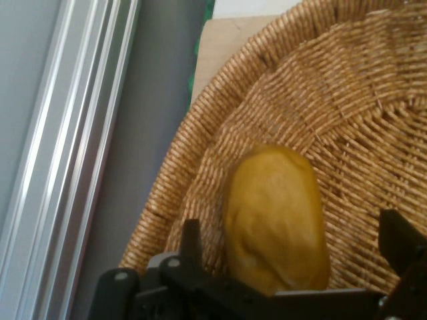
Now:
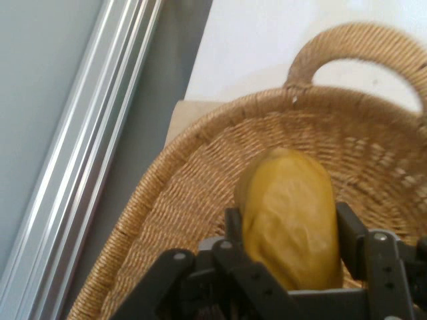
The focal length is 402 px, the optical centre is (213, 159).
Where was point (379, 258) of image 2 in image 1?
on the gripper
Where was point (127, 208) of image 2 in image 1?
[161, 176]
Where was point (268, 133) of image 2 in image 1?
[362, 47]
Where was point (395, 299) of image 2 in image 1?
on the gripper
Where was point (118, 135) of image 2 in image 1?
[120, 84]
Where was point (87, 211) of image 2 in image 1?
[90, 182]
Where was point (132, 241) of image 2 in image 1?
[171, 223]
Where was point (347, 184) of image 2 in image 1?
out of view
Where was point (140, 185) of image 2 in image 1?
[177, 139]
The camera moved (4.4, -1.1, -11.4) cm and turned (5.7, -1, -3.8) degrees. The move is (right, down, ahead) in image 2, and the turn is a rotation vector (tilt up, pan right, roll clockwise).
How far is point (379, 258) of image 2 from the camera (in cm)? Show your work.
Same point in image 1: it moves with the camera, so can't triangulate
Depth ≈ 12.0 cm
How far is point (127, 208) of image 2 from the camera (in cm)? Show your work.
Same point in image 1: (161, 176)
Lens distortion: small
Corrected for the turn = (161, 176) rotated by (-5.7, 1, 3.8) degrees = (165, 213)
Shift in x = 165 − 127 = 38 px
Pixels from centre = 165 − 213 = -48 px
Depth = (focal length × move right − pixels from centre × move ahead) ÷ shift = (402 × 4.4 − (-48) × (-11.4)) ÷ 38 = (1768.8 − 547.2) ÷ 38 = 1221.6 ÷ 38 = 32.1 cm
